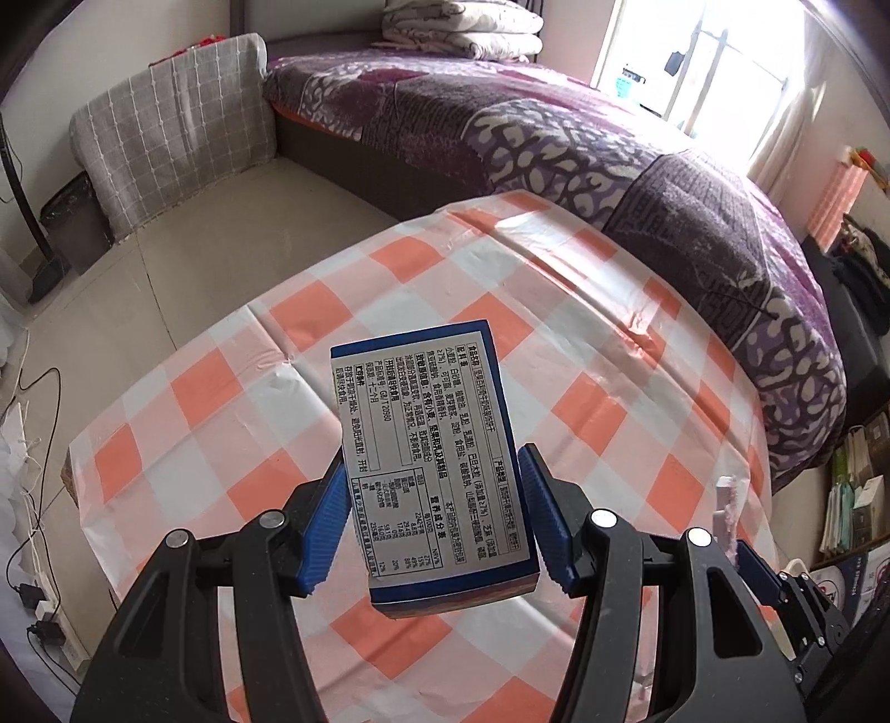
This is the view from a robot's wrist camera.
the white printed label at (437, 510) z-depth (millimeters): 96
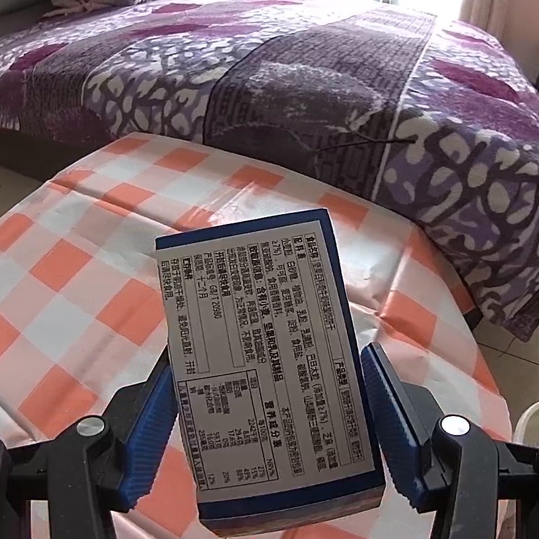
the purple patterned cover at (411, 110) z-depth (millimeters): 441
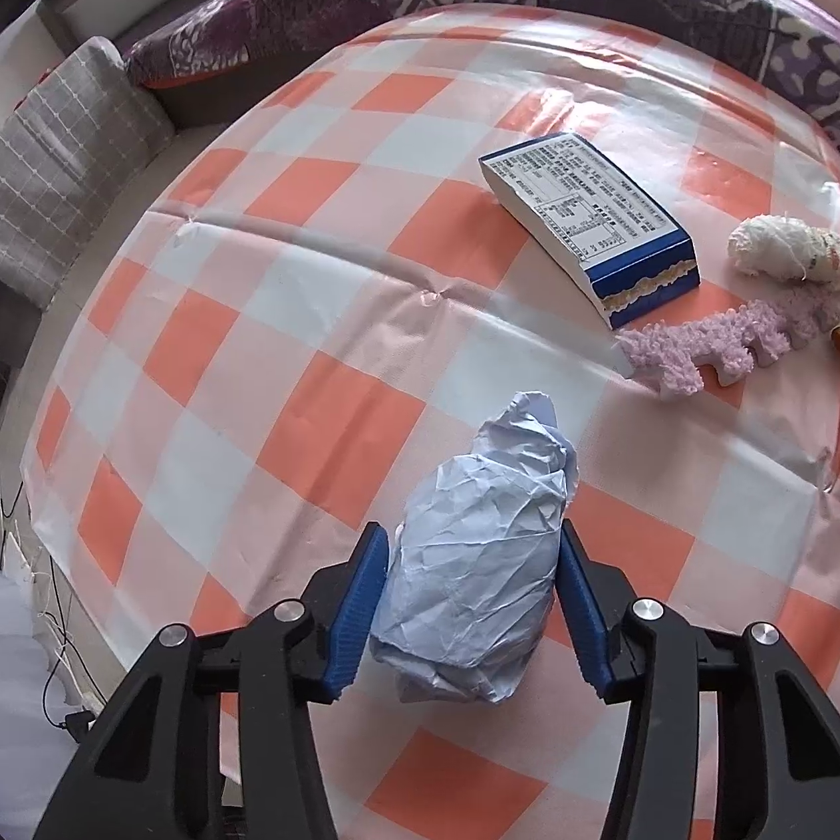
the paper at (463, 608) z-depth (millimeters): 92
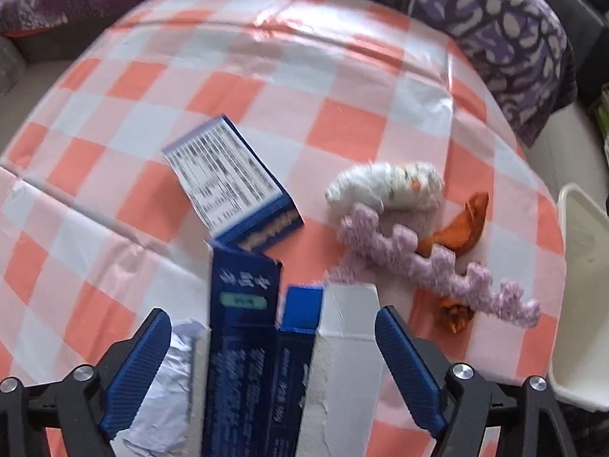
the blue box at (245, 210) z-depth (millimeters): 188
